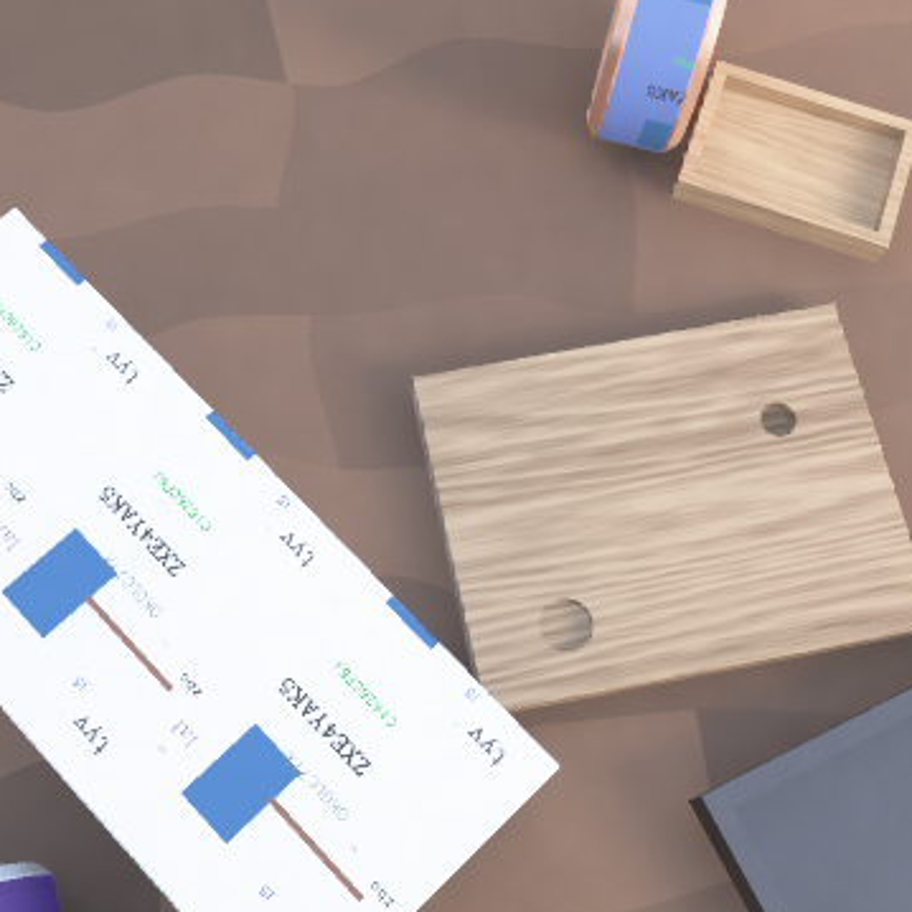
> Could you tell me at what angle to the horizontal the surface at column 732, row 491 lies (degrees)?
0
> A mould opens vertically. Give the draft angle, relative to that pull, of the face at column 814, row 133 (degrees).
90
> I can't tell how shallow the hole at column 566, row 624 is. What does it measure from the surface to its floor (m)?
0.004
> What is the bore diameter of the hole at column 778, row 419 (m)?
0.013
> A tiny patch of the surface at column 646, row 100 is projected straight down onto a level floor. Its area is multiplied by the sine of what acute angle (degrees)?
18
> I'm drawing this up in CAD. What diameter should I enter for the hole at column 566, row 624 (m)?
0.019
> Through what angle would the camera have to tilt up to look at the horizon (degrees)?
70
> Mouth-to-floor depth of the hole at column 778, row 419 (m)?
0.008
